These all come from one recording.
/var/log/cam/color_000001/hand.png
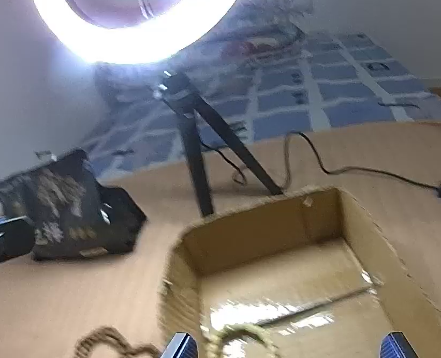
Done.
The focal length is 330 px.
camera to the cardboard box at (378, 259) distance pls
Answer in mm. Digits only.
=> 237
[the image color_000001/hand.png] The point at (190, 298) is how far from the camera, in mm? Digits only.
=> 286
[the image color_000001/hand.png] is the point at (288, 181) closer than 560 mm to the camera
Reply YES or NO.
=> YES
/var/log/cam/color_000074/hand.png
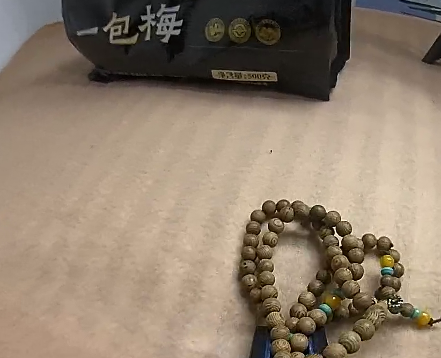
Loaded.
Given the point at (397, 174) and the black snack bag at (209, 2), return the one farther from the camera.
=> black snack bag at (209, 2)
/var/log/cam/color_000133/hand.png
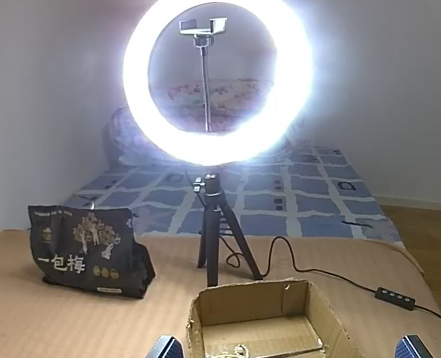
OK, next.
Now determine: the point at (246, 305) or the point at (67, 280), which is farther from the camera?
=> point at (67, 280)
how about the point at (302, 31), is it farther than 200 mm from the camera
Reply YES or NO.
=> YES
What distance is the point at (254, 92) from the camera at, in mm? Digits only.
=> 1185
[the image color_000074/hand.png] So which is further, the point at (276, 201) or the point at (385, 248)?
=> point at (276, 201)
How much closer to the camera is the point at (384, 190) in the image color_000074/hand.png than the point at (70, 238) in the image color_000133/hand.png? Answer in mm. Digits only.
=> 377
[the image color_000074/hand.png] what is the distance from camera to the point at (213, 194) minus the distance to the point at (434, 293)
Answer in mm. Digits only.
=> 58
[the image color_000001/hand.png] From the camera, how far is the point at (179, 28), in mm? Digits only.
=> 290
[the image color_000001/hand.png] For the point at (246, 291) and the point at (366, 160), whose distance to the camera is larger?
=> point at (366, 160)
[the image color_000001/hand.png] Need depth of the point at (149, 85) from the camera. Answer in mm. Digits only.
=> 1141
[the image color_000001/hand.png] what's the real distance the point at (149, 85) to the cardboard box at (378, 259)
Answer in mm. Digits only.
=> 1063
